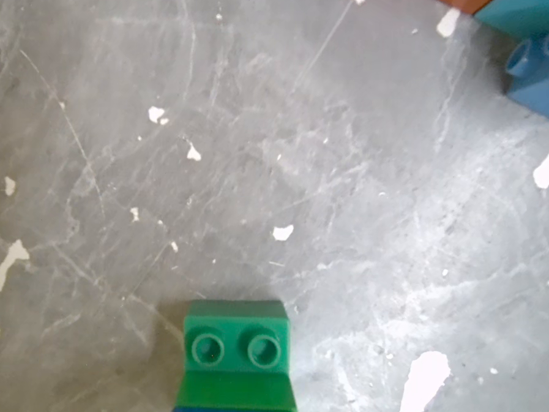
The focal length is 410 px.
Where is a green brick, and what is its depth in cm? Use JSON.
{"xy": [234, 333], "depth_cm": 11.7}
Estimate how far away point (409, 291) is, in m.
0.136
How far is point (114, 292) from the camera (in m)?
0.141
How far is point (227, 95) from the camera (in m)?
0.133
